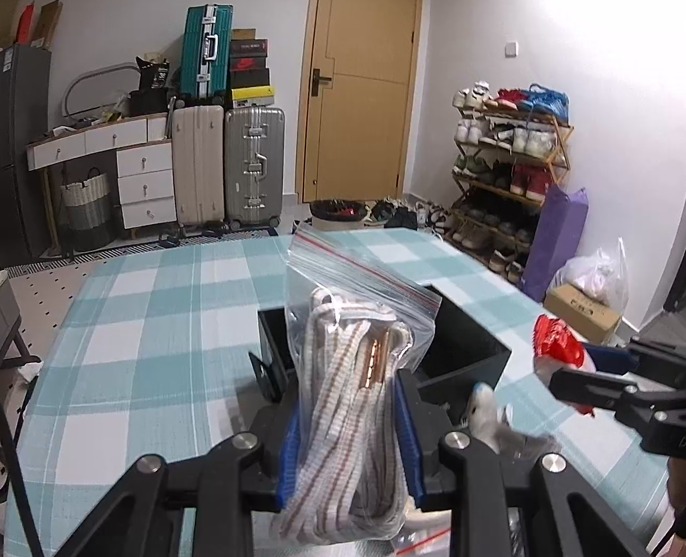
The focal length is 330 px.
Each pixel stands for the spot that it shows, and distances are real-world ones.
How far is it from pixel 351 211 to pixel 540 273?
93.1 centimetres

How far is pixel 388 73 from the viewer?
2.202 metres

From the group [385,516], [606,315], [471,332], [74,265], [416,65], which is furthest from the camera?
[416,65]

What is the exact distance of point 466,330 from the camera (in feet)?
0.910

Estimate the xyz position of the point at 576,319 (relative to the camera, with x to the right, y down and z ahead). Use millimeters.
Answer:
(914, 148, 1028)

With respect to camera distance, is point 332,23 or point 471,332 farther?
point 332,23

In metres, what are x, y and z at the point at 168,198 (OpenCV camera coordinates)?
(-1.011, -0.476, 1.656)

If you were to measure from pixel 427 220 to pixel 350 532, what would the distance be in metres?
2.150

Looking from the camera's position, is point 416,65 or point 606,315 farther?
point 416,65

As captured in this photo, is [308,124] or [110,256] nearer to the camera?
[110,256]

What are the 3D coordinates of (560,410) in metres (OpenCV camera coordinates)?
(0.225, 0.134, 0.261)

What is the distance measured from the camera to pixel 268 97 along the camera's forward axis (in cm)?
168.9

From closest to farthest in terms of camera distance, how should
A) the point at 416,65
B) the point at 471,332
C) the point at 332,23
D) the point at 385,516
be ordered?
the point at 385,516 → the point at 471,332 → the point at 332,23 → the point at 416,65

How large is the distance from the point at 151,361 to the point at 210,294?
14.3cm

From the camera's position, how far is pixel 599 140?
1.069 m

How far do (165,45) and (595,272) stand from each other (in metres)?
2.743

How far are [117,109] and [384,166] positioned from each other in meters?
2.056

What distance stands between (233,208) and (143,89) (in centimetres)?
94.7

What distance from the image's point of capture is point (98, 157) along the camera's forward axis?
1506 mm

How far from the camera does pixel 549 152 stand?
47.67 inches

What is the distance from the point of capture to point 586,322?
3.248 feet

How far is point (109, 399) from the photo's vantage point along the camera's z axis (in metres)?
0.232

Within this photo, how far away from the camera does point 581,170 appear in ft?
3.992
